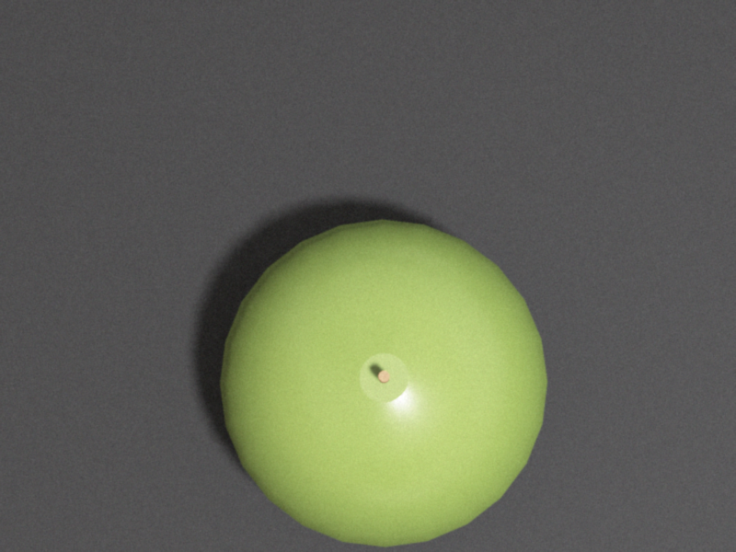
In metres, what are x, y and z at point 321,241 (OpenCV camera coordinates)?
(-0.011, -0.008, 0.660)

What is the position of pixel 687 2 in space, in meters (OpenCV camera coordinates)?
(0.083, -0.071, 0.716)

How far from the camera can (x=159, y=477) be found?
0.707 m

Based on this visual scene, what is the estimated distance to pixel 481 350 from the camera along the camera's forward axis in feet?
2.108

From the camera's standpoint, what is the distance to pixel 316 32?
71.6 centimetres

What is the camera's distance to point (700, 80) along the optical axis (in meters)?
0.714

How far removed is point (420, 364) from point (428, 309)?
1.3cm

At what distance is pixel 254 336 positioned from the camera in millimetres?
651

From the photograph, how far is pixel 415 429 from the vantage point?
0.637 metres

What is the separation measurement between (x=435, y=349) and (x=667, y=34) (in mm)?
127

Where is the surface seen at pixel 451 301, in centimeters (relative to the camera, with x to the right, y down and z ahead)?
(1.9, 0.6, 64.4)

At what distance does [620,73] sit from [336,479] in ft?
0.469

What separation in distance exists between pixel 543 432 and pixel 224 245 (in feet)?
0.311

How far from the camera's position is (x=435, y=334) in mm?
639

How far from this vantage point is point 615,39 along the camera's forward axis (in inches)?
28.16

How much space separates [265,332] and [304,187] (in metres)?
0.074

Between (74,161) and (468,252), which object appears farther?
(74,161)

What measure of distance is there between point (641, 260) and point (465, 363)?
0.089m

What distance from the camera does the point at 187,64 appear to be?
28.15 inches

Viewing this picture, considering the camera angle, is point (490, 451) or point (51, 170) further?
point (51, 170)

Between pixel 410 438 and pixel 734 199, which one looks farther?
pixel 734 199
